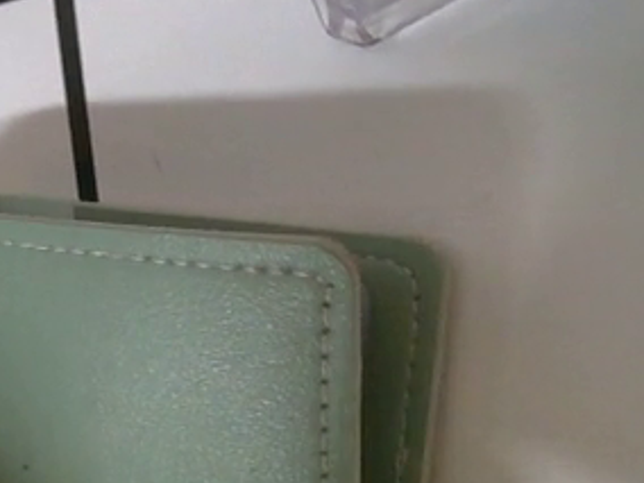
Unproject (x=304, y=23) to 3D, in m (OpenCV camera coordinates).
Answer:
(-0.003, -0.028, 0.120)

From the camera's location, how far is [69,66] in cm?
13.5

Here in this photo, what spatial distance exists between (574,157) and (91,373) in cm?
6.3

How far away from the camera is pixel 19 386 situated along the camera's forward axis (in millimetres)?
117

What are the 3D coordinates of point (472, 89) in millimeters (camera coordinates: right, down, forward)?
(17, -18, 113)

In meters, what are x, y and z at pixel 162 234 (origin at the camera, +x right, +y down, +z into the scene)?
(-0.018, -0.001, 0.102)

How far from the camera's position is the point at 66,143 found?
13.6 centimetres

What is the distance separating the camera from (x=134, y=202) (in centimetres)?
13.3

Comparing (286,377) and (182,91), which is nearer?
(286,377)

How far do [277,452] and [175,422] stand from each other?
0.045ft

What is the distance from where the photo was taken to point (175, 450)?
10.7 cm

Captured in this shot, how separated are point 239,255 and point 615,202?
4.3 centimetres

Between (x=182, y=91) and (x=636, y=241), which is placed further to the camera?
(x=182, y=91)

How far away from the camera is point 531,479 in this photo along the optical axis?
0.373 feet

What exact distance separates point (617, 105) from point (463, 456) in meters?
0.05

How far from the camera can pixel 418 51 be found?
0.12 meters

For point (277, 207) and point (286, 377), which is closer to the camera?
point (286, 377)

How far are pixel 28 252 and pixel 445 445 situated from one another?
0.06m

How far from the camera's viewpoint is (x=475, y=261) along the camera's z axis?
114mm

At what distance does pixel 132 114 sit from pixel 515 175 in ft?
0.18

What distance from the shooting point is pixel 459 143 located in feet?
0.37
